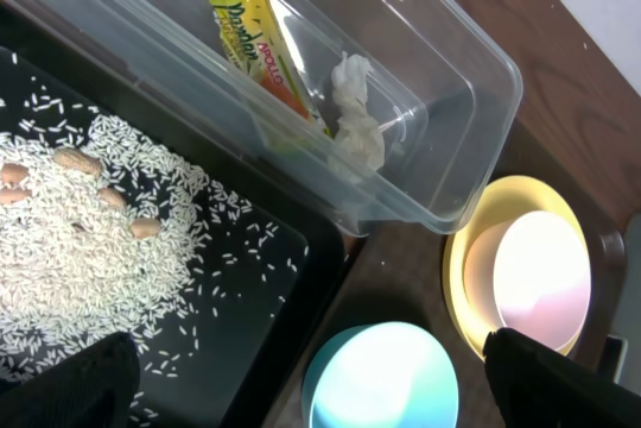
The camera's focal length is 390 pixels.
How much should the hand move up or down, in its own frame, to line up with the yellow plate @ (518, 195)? Down by 74 millimetres.
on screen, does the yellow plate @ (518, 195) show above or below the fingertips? Above.
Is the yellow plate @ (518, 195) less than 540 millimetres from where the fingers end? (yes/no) Yes.
